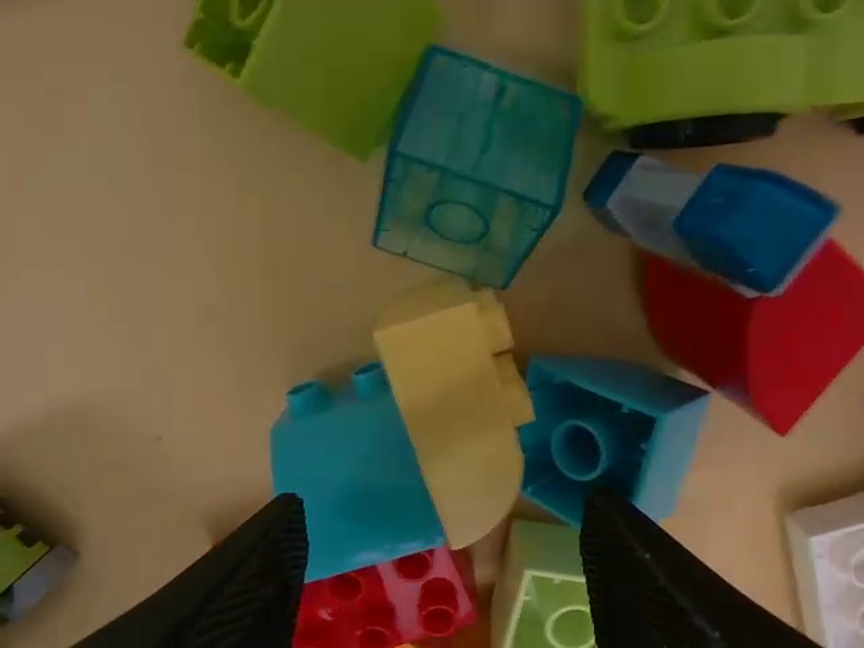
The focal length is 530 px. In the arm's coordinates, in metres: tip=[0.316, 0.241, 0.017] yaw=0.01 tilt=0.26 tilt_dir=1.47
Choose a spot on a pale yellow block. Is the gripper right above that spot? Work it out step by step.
Pale yellow block: pixel (455, 412)
Where the gripper would land: (444, 493)
Gap right in the picture ≈ 0.002 m
Gap up in the picture ≈ 0.017 m
Picture right, in the arm's axes = (cos(yaw), sin(yaw)) = (cos(0.01), sin(0.01)) = (1.000, 0.010)
Picture up, in the arm's axes = (-sin(yaw), cos(yaw)) = (-0.010, 1.000)
Move = gap right × picture right + gap up × picture up = 0.002 × (1.000, 0.010) + 0.017 × (-0.010, 1.000) = (0.002, 0.017) m
New position = tip + move = (0.316, 0.241) + (0.002, 0.017) = (0.318, 0.258) m
Distance to move = √(0.002² + 0.017²) = 0.017 m
Lined up (within 0.02 m)? 0.017 < 0.02, so yes
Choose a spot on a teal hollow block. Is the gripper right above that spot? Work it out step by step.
Teal hollow block: pixel (608, 432)
Where the gripper would land: (444, 493)
Gap right in the picture ≈ 0.035 m
Gap up in the picture ≈ 0.008 m
Picture right, in the arm's axes = (cos(yaw), sin(yaw)) = (cos(0.01), sin(0.01)) = (1.000, 0.010)
Picture up, in the arm's axes = (-sin(yaw), cos(yaw)) = (-0.010, 1.000)
Move = gap right × picture right + gap up × picture up = 0.035 × (1.000, 0.010) + 0.008 × (-0.010, 1.000) = (0.035, 0.008) m
New position = tip + move = (0.316, 0.241) + (0.035, 0.008) = (0.351, 0.249) m
Distance to move = √(0.035² + 0.008²) = 0.036 m
Lined up (within 0.02 m)? 0.036 ≥ 0.02, so no
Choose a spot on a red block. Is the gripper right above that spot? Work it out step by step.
Red block: pixel (380, 600)
Where the gripper would land: (444, 493)
Gap right in the picture ≈ -0.015 m
Gap up in the picture ≈ -0.032 m
Picture right, in the arm's axes = (cos(yaw), sin(yaw)) = (cos(0.01), sin(0.01)) = (1.000, 0.010)
Picture up, in the arm's axes = (-sin(yaw), cos(yaw)) = (-0.010, 1.000)
Move = gap right × picture right + gap up × picture up = -0.015 × (1.000, 0.010) + (-0.032) × (-0.010, 1.000) = (-0.015, -0.032) m
New position = tip + move = (0.316, 0.241) + (-0.015, -0.032) = (0.301, 0.209) m
Distance to move = √((-0.015)² + (-0.032)²) = 0.035 m
Lined up (within 0.02 m)? 0.035 ≥ 0.02, so no
